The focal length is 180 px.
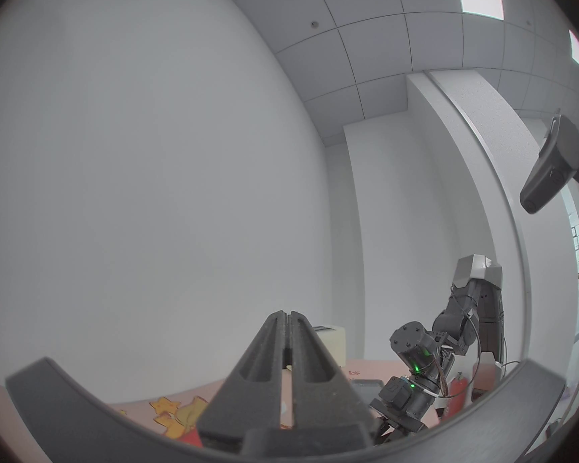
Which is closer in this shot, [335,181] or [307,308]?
[307,308]

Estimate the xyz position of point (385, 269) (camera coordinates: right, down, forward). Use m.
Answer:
(0.770, 0.303, 1.285)

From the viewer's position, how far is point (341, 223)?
68.68 inches

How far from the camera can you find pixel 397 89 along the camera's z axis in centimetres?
141.8

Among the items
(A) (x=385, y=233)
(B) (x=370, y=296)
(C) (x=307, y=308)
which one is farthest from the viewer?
(A) (x=385, y=233)

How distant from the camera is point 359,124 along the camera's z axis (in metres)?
1.88

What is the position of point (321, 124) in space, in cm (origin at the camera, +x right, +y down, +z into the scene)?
(41.7, -135.1, 198.2)

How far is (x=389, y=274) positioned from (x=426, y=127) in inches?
58.02

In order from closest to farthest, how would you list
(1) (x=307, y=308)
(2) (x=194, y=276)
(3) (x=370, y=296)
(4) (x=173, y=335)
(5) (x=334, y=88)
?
(4) (x=173, y=335)
(2) (x=194, y=276)
(1) (x=307, y=308)
(3) (x=370, y=296)
(5) (x=334, y=88)

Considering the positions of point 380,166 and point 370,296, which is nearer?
point 370,296

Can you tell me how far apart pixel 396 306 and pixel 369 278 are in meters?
0.30

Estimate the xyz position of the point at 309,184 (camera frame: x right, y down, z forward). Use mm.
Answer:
(158, -374, 1361)

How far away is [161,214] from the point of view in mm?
364

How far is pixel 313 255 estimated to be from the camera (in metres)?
1.23

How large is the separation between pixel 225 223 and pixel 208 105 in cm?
44.8

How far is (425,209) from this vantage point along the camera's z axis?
1270 mm

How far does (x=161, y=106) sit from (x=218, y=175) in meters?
0.28

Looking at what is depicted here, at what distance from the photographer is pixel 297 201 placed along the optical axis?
1110 millimetres

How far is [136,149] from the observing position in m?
0.30

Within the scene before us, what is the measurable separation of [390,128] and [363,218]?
119.3 cm

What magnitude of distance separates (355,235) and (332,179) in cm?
77.0

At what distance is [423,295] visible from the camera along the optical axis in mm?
1099
